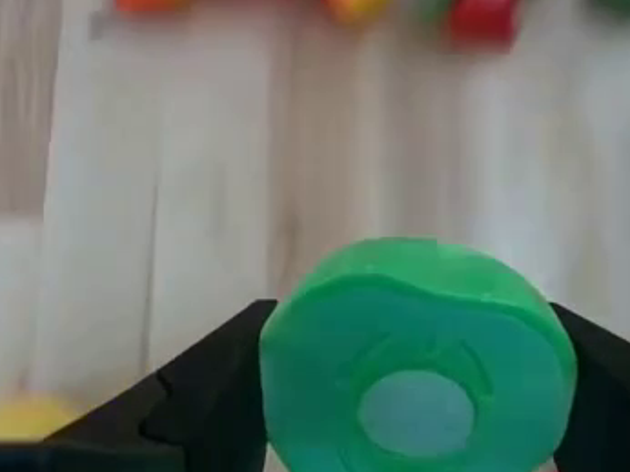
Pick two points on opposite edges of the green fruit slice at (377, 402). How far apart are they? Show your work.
True span ≈ 4.6 cm
Endpoints: (288, 467), (534, 288)
Span in pixels = √((534 - 288)² + (467 - 288)²) = 304 px
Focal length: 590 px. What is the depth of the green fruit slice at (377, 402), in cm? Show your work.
Distance from the camera = focal length · true span / span in pixels = 590 · 4.6 / 304 = 8.9 cm
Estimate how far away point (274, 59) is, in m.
0.245
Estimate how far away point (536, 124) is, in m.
0.243
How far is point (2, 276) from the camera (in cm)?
22.3
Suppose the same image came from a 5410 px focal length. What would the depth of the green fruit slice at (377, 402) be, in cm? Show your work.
Distance from the camera = focal length · true span / span in pixels = 5410 · 4.6 / 304 = 81.9 cm
